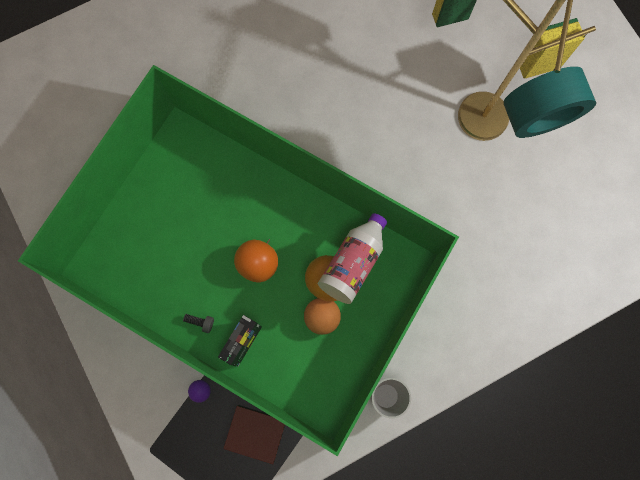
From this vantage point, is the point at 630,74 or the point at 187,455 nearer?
the point at 187,455

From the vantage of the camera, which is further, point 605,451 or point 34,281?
point 605,451

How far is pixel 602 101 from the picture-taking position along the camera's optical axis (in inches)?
50.66

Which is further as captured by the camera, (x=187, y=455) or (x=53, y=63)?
(x=53, y=63)

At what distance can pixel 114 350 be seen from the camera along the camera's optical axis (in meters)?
1.181

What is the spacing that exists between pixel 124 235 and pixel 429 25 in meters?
0.742

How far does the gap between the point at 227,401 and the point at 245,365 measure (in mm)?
71

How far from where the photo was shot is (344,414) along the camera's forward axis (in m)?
1.159

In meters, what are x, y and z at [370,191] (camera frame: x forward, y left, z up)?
(1.079, -0.085, 0.082)

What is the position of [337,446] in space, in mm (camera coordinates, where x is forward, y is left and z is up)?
(1020, -28, -328)

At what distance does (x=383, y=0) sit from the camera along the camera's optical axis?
1.327 m

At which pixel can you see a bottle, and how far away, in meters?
(354, 260), 1.043 meters

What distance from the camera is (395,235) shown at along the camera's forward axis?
4.021ft

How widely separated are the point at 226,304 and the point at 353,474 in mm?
1046

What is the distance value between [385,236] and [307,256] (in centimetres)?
15.4

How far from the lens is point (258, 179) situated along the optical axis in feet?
4.086

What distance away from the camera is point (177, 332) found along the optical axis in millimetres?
1186

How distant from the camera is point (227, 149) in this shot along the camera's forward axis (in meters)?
1.257
